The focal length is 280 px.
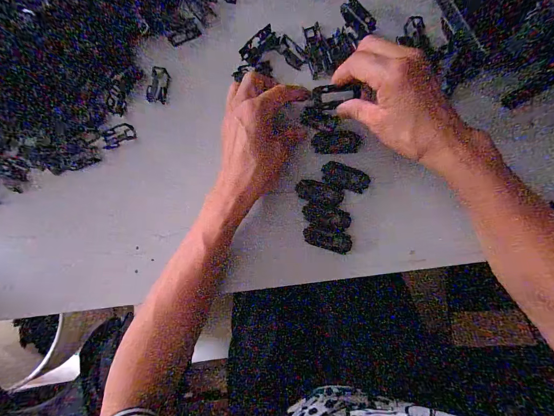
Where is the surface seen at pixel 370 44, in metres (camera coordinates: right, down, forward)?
(0.083, -0.145, 0.252)

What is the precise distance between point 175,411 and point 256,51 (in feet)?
1.198

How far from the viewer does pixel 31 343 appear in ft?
2.510

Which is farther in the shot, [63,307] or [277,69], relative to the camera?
[63,307]

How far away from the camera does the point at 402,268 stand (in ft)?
1.012

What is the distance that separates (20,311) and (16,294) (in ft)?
0.088

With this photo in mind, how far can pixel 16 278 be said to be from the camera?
39.9 centimetres

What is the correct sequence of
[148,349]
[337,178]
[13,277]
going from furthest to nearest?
[13,277], [337,178], [148,349]

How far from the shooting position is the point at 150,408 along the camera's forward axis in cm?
22.8

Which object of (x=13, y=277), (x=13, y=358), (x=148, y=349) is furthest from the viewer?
(x=13, y=358)

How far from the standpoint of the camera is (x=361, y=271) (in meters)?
0.322

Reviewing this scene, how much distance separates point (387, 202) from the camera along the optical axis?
308mm

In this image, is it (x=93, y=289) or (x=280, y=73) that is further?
(x=93, y=289)

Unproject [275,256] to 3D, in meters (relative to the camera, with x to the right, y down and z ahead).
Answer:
(-0.001, 0.055, 0.323)

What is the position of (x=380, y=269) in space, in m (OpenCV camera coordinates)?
(0.115, 0.068, 0.316)

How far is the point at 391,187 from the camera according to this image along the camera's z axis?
30.3 centimetres

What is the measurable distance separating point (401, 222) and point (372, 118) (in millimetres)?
118

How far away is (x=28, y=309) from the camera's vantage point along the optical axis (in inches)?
16.40

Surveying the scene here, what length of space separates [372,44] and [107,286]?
1.709 feet

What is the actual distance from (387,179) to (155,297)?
259 millimetres

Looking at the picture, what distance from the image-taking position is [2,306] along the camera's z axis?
0.393m

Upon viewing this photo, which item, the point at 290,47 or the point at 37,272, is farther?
the point at 37,272
